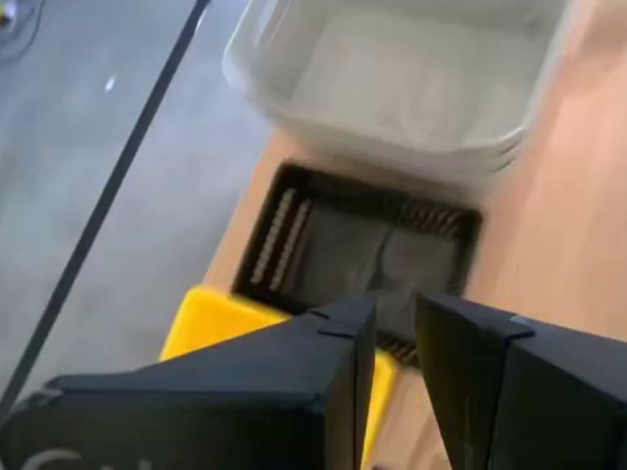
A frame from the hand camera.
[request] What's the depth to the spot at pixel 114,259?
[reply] 1.596m
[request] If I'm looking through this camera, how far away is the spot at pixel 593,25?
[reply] 0.493m
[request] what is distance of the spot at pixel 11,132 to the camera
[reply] 1.990m
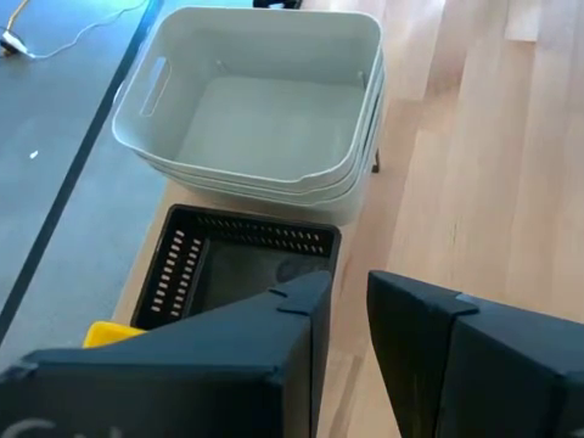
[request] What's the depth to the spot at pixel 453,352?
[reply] 0.061m
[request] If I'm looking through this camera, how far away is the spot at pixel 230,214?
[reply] 0.353m
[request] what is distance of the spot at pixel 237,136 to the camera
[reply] 0.411m
